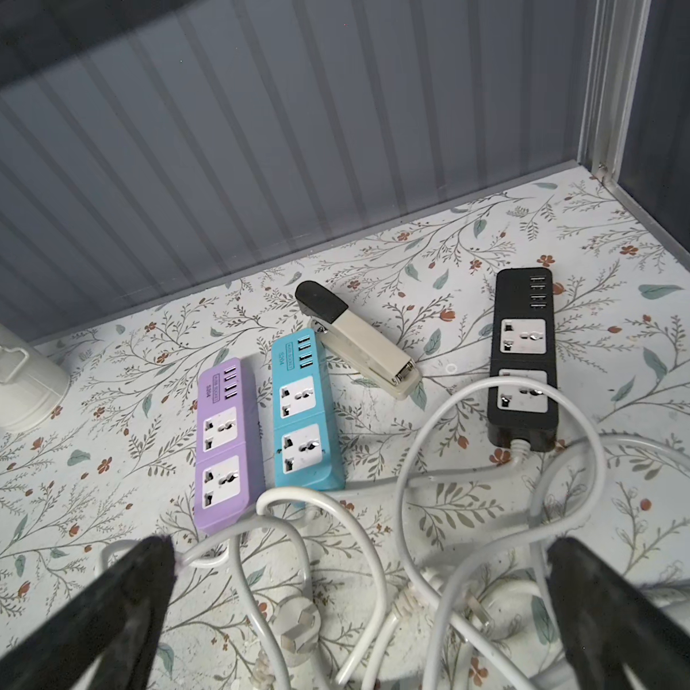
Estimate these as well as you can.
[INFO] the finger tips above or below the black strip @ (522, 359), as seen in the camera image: Below.
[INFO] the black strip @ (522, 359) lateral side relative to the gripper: Right.
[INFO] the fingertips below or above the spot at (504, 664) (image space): Above.
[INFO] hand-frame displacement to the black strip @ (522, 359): Right by 124 mm / down by 64 mm / forward by 209 mm.
